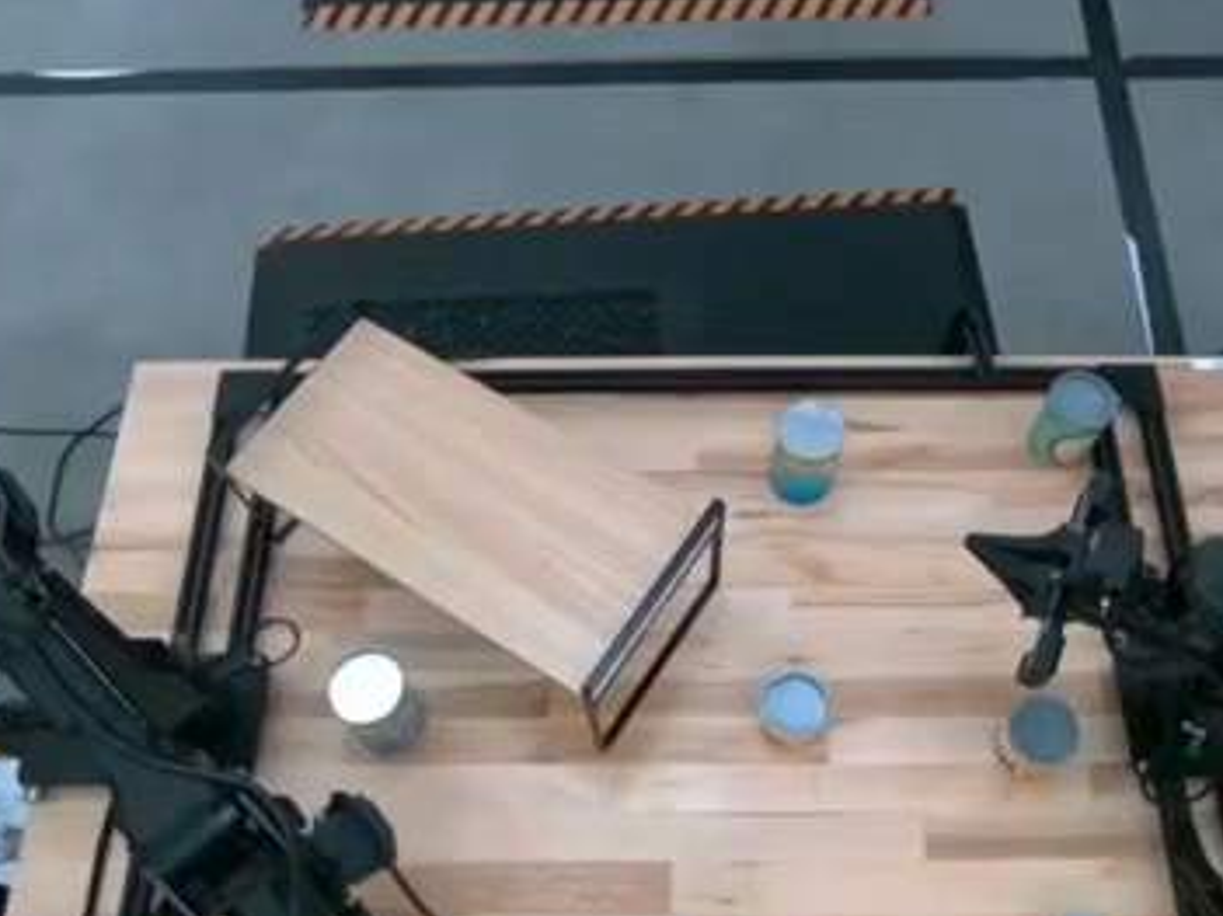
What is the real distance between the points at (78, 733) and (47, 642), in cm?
5.8
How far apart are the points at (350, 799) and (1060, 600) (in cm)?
57.6
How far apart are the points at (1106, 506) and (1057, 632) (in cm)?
11.8
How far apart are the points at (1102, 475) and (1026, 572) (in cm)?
10.4
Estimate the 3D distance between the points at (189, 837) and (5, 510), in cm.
23.4
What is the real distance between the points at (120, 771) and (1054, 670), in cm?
65.3
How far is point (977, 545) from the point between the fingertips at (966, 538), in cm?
1.3
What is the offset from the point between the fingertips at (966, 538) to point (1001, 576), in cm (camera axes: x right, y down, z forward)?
2.7, 3.1, -0.7
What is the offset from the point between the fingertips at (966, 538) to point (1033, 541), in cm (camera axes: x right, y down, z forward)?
4.9, 0.3, -1.8
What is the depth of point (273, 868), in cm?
72.7
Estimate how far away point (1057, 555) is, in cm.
90.7
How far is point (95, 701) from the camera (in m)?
0.678
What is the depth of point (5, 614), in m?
0.657
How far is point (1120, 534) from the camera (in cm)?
82.8
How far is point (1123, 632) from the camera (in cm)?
87.7
